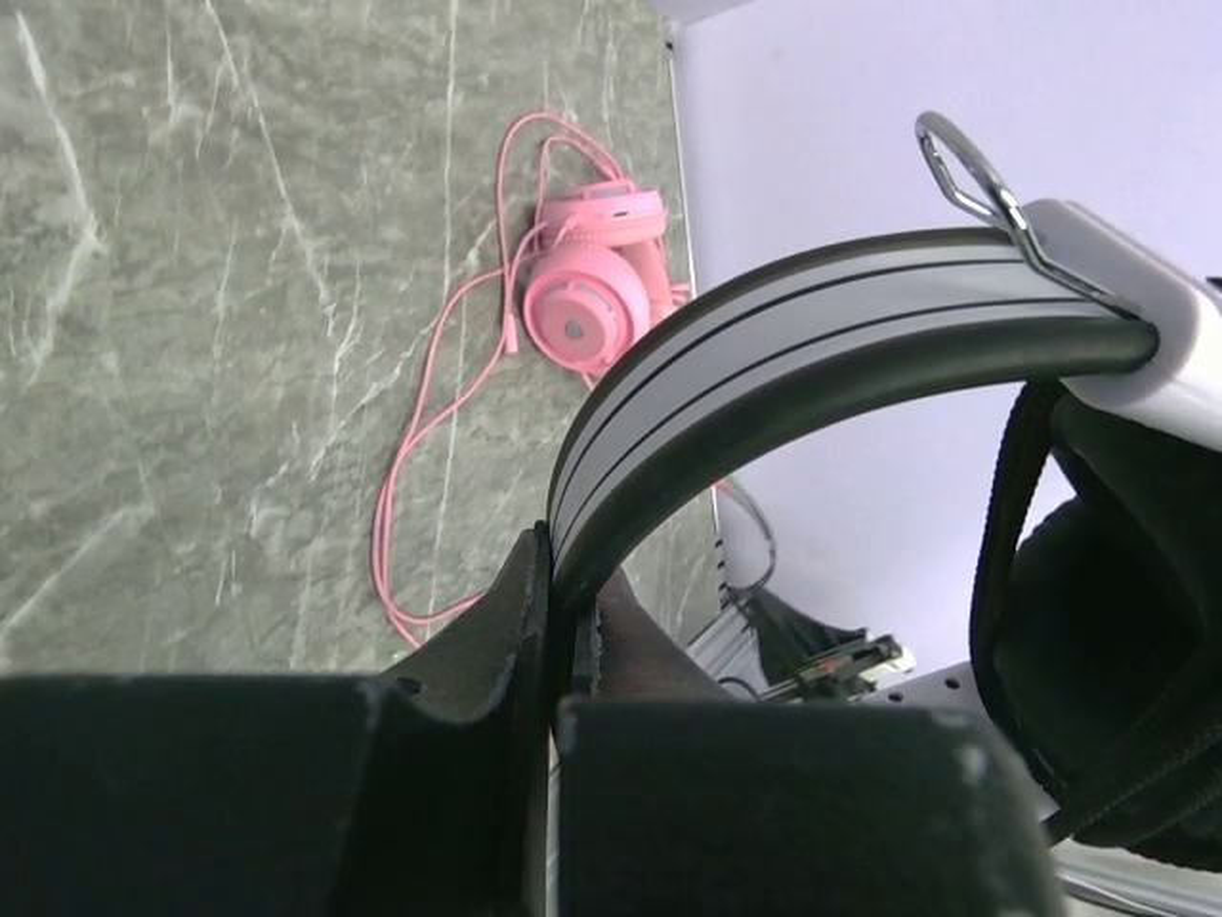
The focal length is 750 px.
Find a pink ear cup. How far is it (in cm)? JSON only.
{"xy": [587, 300], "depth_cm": 56.5}
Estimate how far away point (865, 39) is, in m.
0.788
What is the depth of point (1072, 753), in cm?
17.8
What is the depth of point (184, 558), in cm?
38.7
